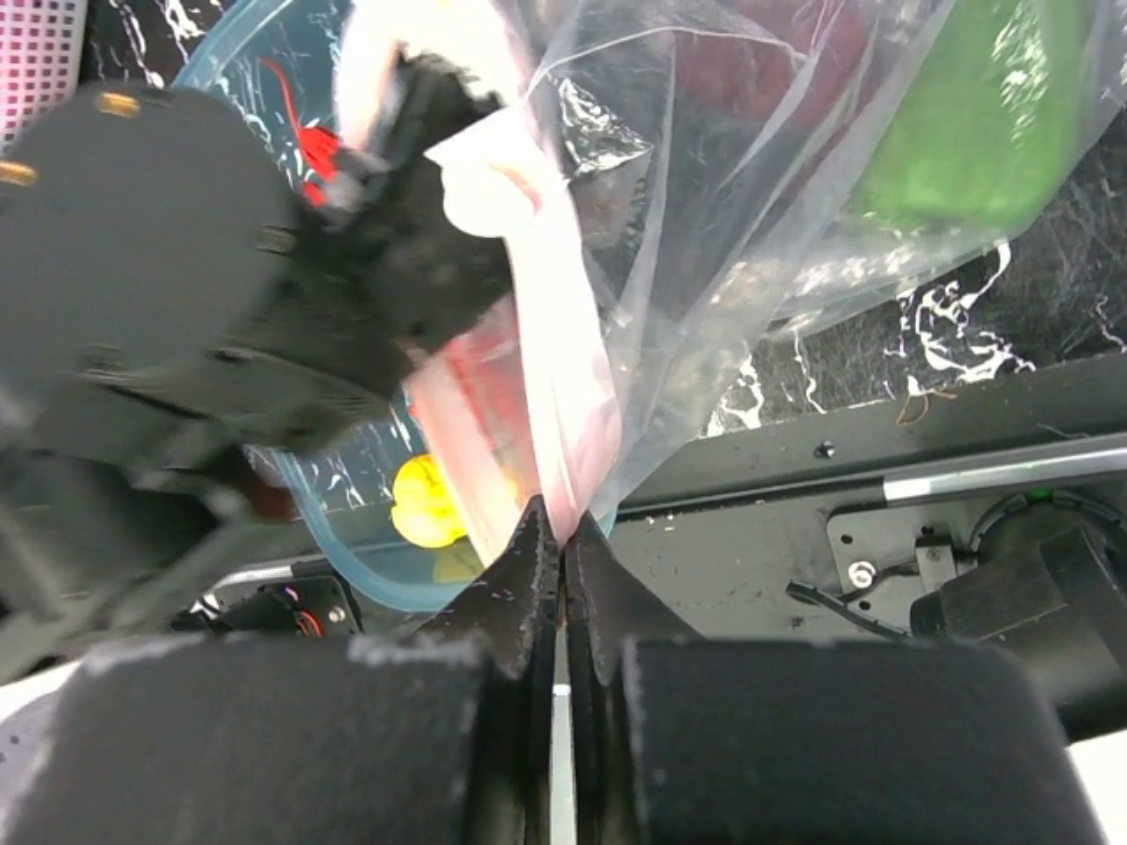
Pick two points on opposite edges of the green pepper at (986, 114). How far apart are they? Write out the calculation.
Actual size: about 7.1 cm
Opposite edges: (917, 79), (1073, 160)
Size in the image = sqrt((1073 - 917)^2 + (160 - 79)^2) = 176 px
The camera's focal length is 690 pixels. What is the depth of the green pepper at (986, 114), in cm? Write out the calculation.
Depth = focal length * actual size / size in the image = 690 * 7.1 / 176 = 27.8 cm
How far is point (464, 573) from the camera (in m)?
0.45
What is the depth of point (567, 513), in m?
0.13
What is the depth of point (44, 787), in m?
0.03
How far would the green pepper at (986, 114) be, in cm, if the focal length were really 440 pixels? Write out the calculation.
Depth = focal length * actual size / size in the image = 440 * 7.1 / 176 = 17.8 cm
